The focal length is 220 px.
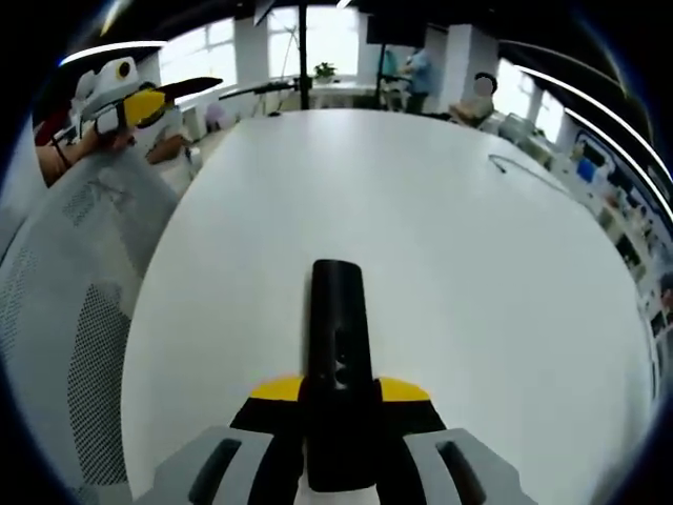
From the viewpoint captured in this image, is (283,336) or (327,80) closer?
(283,336)

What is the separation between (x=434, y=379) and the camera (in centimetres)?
12.7

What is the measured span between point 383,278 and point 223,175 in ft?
0.98

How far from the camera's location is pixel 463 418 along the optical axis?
107 mm

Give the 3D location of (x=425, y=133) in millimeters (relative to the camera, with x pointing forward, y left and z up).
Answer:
(496, -243, 384)

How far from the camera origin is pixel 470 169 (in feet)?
1.15

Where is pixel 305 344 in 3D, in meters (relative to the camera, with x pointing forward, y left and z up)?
(0.143, 0.021, -0.049)

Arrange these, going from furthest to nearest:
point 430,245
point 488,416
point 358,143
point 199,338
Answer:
point 358,143, point 430,245, point 199,338, point 488,416

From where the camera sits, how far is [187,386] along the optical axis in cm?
11.5

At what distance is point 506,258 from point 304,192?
25.3 centimetres

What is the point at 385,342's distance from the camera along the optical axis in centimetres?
14.5

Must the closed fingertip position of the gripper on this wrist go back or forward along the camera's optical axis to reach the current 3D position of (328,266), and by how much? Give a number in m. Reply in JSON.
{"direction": "forward", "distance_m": 0.028}

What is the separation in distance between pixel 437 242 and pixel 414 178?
5.46 inches

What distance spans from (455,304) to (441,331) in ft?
0.10

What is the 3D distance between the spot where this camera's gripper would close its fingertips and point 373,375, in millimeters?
16

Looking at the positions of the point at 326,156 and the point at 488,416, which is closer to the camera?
the point at 488,416

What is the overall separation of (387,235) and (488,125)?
2.89 meters

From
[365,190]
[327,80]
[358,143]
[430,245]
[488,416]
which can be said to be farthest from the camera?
[327,80]

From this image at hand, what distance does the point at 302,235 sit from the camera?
20.9cm

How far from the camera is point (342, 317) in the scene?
131 millimetres

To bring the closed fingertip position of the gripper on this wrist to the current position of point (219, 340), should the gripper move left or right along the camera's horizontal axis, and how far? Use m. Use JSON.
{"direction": "left", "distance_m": 0.097}

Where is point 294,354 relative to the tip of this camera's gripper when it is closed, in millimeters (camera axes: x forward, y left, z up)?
(11, 39, 1)

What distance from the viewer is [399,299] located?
0.17 metres

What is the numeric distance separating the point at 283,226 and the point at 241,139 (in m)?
0.38

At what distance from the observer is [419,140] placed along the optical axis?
434 millimetres

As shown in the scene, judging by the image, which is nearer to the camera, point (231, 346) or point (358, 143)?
point (231, 346)

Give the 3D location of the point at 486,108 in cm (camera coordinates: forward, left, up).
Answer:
(124.0, -132.4, 145.0)
